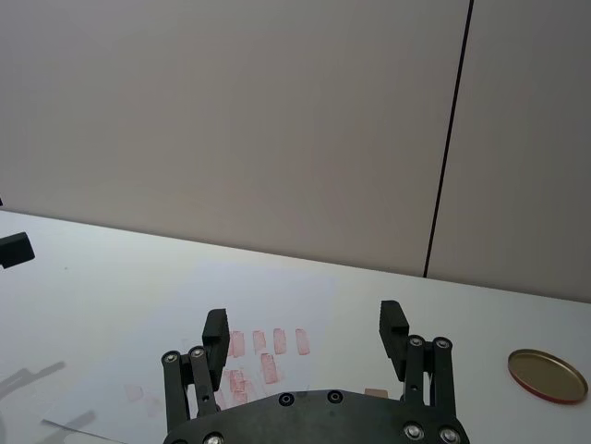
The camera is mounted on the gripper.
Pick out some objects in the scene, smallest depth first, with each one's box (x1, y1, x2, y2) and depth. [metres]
- small wooden block: [365, 388, 389, 399], 0.345 m
- round gold lid: [508, 349, 588, 404], 0.369 m
- white paper sheet: [45, 264, 333, 444], 0.444 m

